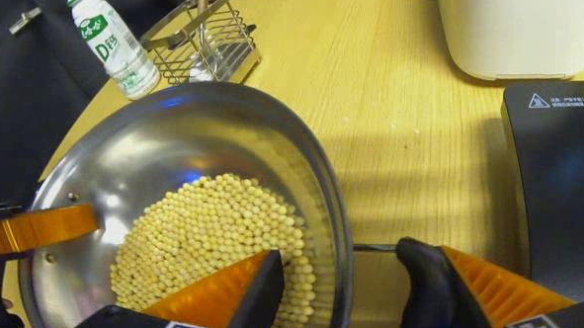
I'd like the distance from the camera to point x=581, y=175. Measure in centimetres. No need to be exact. -> Close to 10cm.
If I'm looking through this camera, how far away is point x=527, y=241? Measure in centimetres. No need to be exact. -> The depth is 10cm.
Does point x=382, y=15 lie beyond 19cm of the camera? -> yes
I'd like the distance from the camera to point x=250, y=124. Measure in centimetres. No need to be exact. -> The camera is 19cm from point x=250, y=124.
I'd like to know which is nearer the camera: point x=158, y=177 or point x=255, y=127. -> That's point x=255, y=127.
Tell me how far into the scene point x=577, y=170 sits, measured from the camera. Measure in centimetres. No need to be exact. -> Looks like 10cm.
